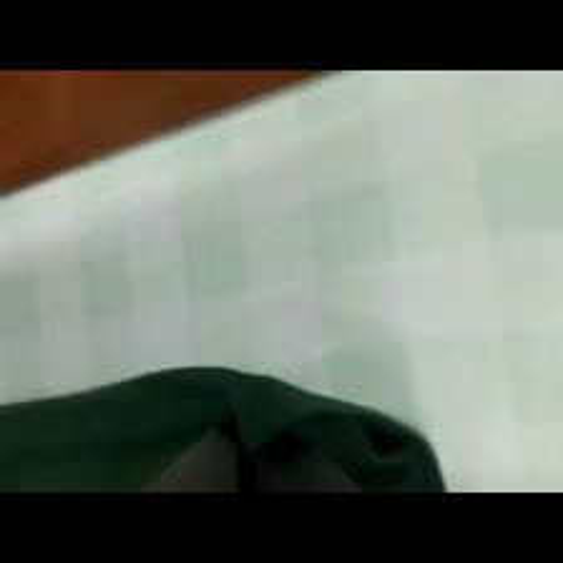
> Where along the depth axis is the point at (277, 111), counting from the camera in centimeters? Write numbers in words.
Thirty centimetres
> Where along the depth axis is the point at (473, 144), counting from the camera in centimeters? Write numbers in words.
Twenty-five centimetres
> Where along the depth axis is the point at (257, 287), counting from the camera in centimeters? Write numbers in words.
Thirty centimetres
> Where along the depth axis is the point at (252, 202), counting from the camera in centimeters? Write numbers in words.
Thirty centimetres
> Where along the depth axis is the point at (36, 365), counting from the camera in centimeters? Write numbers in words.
Thirty-nine centimetres
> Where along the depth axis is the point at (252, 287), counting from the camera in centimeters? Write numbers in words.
Thirty-one centimetres
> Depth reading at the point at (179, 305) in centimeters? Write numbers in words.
Thirty-three centimetres
